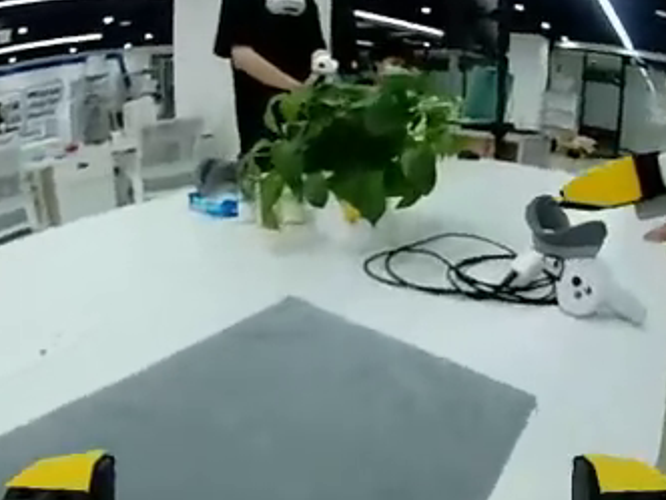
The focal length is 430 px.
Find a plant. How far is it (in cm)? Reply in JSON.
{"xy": [364, 145], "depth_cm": 63.4}
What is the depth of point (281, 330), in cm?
49.1
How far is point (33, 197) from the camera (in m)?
2.020
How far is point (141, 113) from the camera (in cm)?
278.1
